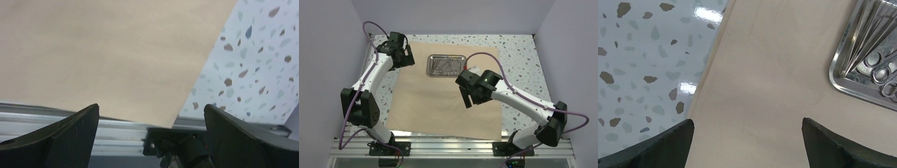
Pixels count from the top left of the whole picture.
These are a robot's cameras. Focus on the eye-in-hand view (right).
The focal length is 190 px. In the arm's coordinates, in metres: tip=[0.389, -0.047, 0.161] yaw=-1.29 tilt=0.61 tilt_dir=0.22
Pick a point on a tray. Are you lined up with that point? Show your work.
Tray: at (843, 76)
Going straight down, the gripper lands at: (747, 82)
Gap right in the image ≈ 0.148 m
Gap up in the image ≈ 0.011 m
Image right, in the arm's axes = (cos(yaw), sin(yaw)) = (cos(-1.29), sin(-1.29)) = (0.277, -0.961)
Image up, in the arm's axes = (-sin(yaw), cos(yaw)) = (0.961, 0.277)
Move = gap right × image right + gap up × image up = 0.148 × (0.277, -0.961) + 0.011 × (0.961, 0.277) = (0.052, -0.139) m
New position = tip + move = (0.389, -0.047) + (0.052, -0.139) = (0.441, -0.186) m
Distance to move = √(0.052² + (-0.139)²) = 0.148 m
Lined up (within 0.02 m)? 0.148 ≥ 0.02, so no
